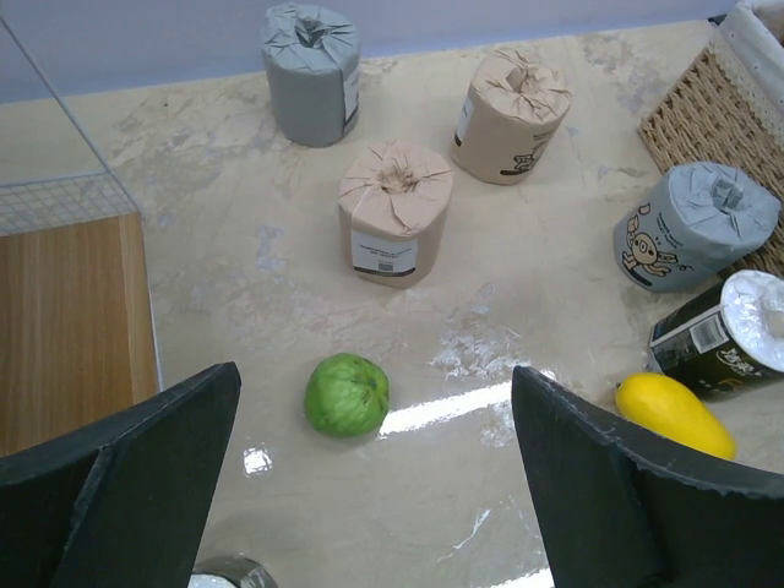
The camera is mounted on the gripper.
Q: If motion from the yellow fruit at x=654, y=401's position to the tan roll at x=396, y=186's position continued one more equal step, would it end up to the left or right of the tan roll at x=396, y=186?
A: left
Q: To make space for a caption beside the yellow fruit at x=654, y=401, away from the tan roll at x=396, y=186, should the image be padded on the left or right edge?
A: right
Q: To slide the wooden board at x=77, y=352 toward the centre of the photo, which side of it should you push on, right or left?
A: left
